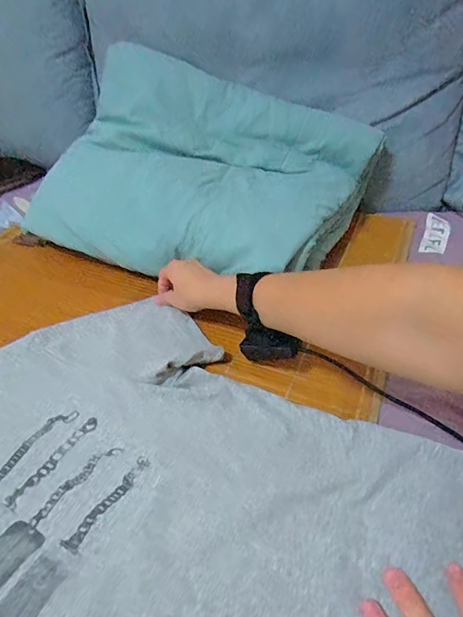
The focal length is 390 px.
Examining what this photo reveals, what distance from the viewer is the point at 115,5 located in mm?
880

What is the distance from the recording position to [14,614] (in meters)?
0.30

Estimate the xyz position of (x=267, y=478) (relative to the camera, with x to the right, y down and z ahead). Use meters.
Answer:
(0.036, 0.166, 0.385)

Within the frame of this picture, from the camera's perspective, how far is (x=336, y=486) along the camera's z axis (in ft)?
1.22

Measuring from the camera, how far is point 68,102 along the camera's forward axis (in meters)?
1.00

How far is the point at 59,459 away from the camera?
0.40 meters

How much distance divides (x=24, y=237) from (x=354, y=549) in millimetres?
751

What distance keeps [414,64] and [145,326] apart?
2.033 ft

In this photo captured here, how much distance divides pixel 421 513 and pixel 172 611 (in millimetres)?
222

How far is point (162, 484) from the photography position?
0.38 meters

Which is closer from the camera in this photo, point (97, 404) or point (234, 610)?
point (234, 610)

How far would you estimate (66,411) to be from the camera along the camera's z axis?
1.467 ft

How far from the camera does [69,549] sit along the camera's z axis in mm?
332

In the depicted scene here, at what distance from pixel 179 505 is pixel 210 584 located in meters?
0.07

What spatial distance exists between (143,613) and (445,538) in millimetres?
250

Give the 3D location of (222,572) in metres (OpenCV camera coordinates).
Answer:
(-0.007, 0.218, 0.325)

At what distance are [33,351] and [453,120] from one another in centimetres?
81.7

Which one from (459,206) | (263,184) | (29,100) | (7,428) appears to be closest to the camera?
(7,428)

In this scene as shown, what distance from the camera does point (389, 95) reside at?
0.70 m

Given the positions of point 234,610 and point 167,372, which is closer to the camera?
point 234,610

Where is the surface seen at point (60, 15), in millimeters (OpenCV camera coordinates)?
(-395, -678, 912)

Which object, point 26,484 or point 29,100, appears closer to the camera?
point 26,484

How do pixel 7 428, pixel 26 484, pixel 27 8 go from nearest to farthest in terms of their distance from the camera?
pixel 26 484 → pixel 7 428 → pixel 27 8
